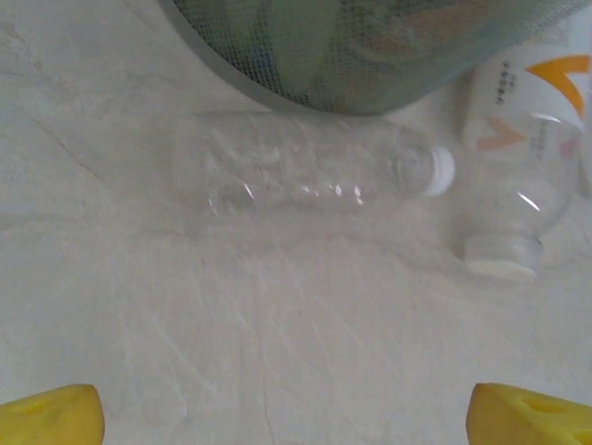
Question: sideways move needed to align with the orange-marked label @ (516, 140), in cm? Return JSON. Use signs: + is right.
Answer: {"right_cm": 13.7}

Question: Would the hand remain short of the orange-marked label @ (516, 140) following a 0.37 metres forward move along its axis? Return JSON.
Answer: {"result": false}

